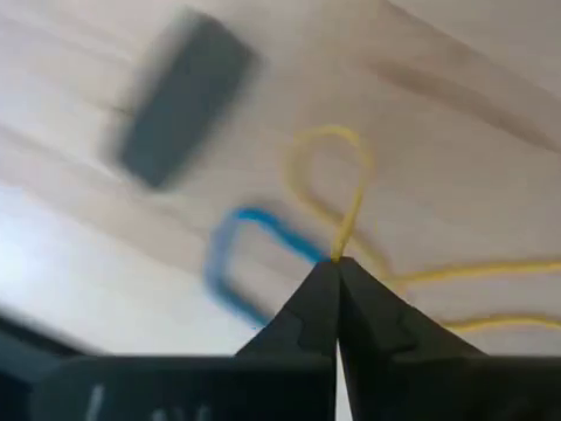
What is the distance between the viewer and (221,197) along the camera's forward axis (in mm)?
136

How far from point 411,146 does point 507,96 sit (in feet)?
0.099

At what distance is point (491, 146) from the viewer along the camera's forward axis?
0.113m

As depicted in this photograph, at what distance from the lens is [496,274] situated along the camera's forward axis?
0.130 metres

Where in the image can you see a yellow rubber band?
(478,294)

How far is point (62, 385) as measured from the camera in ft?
0.118

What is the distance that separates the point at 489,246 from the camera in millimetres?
126

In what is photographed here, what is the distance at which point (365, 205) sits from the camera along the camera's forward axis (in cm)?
12.8

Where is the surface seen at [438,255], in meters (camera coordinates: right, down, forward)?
(0.056, 0.016, 0.131)

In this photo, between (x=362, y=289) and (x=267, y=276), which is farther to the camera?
(x=267, y=276)

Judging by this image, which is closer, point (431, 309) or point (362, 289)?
point (362, 289)

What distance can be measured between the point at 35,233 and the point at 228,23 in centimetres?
11.3

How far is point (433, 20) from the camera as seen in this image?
102 mm

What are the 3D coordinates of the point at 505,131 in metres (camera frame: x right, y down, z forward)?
(0.068, -0.024, 0.110)

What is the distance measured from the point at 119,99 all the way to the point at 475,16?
0.360ft

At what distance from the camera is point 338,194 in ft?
0.419

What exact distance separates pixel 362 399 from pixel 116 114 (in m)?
0.113

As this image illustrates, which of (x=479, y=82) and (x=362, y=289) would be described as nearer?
(x=362, y=289)
